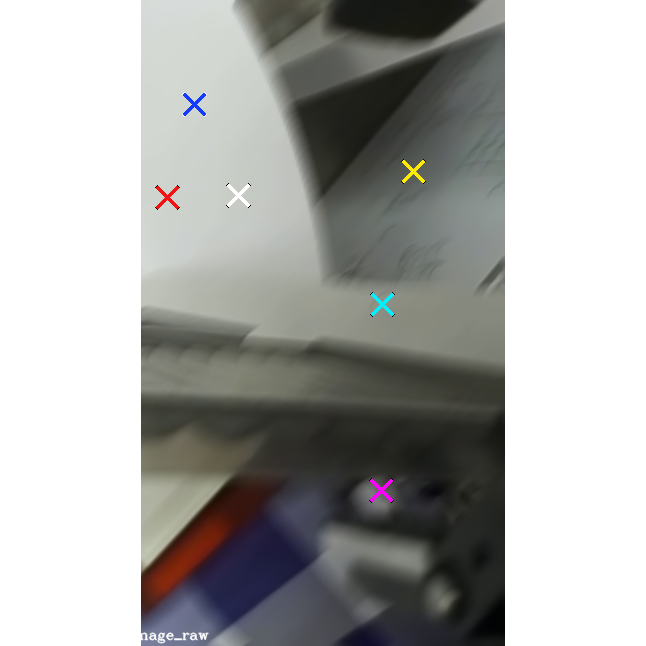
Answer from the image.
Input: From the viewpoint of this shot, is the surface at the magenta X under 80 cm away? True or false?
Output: true
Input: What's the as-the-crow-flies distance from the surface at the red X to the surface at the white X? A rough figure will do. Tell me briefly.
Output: Around 6 cm, point to point.
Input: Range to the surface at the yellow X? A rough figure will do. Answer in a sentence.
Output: That's 141 cm.
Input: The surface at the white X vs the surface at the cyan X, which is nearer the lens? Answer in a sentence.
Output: It's the surface at the cyan X.
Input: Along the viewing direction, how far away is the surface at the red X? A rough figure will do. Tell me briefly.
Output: Looks like 65 cm.
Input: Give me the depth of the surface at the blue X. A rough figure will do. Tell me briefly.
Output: Around 65 cm.
